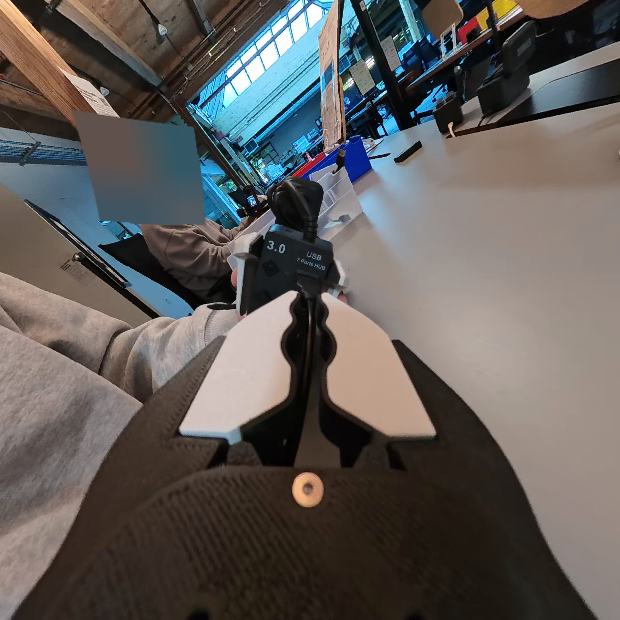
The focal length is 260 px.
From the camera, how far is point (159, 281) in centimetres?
112.5

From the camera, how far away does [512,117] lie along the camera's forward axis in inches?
16.14

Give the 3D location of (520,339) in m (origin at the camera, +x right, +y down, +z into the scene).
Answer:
(0.130, 0.018, 0.161)

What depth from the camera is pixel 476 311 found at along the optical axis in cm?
19.5

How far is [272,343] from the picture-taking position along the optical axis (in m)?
0.093

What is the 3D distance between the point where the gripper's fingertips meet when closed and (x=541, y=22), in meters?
2.273

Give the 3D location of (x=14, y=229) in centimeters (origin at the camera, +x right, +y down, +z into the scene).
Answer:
(-364.3, -99.8, 320.9)

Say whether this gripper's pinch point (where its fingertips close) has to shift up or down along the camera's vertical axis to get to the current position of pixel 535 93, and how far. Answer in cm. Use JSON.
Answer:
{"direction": "up", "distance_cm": 34.7}

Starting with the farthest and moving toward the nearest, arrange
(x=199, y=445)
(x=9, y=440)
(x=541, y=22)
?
1. (x=541, y=22)
2. (x=9, y=440)
3. (x=199, y=445)

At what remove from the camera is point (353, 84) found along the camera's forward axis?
4.415m

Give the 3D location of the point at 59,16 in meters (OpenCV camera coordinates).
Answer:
(-2.737, -3.207, 2.846)

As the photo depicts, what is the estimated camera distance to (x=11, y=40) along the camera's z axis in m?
1.304

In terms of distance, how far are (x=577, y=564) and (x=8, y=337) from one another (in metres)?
0.407

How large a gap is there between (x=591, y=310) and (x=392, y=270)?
0.176 meters

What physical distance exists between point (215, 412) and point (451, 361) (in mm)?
164

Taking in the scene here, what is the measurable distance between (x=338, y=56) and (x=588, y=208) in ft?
3.757

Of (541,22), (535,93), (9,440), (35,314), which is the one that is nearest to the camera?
(9,440)

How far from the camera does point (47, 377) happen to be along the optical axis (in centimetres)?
24.1

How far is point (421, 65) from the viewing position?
12.240ft

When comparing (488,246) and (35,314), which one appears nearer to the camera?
(488,246)

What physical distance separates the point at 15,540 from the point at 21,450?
0.058 meters

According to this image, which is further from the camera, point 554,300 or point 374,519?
point 554,300

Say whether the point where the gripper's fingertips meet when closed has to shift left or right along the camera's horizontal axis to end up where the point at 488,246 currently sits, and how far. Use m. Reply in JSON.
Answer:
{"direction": "right", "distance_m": 0.163}

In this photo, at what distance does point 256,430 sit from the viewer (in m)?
0.067

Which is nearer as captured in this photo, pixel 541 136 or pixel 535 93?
pixel 541 136

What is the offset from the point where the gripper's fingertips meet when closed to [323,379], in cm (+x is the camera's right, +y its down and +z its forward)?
(0.4, 2.8, -6.7)

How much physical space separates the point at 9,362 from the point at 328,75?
1371mm
